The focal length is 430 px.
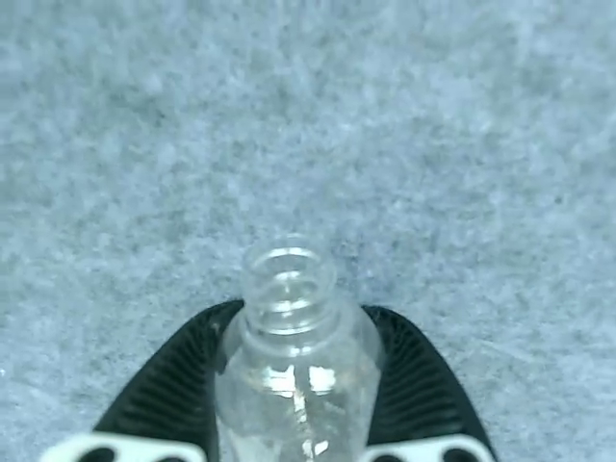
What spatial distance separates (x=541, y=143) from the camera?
9.1cm

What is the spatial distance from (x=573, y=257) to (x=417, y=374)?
0.05 meters

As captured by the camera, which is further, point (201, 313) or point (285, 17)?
point (201, 313)

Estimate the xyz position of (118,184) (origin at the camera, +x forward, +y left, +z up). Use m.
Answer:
(0.105, 0.048, 0.011)

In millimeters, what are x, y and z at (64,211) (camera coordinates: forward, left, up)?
(111, 65, 5)

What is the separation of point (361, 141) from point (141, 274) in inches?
2.78

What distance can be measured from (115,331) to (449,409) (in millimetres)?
99

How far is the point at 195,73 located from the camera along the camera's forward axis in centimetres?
9.0

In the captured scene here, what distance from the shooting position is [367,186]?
0.10 metres

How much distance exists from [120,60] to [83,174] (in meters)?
0.03

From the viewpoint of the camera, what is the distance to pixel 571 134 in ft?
0.29

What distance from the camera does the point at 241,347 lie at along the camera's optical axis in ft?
0.35

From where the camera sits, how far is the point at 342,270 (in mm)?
109

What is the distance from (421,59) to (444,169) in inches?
0.95

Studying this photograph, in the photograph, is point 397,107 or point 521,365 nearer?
point 397,107

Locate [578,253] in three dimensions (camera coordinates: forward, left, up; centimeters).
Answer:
(10.3, -6.2, -0.5)

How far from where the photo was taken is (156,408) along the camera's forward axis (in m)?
0.08

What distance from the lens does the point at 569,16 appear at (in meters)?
0.08

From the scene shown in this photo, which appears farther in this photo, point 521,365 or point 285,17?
point 521,365

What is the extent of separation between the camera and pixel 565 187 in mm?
95

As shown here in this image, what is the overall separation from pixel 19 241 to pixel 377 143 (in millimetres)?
99
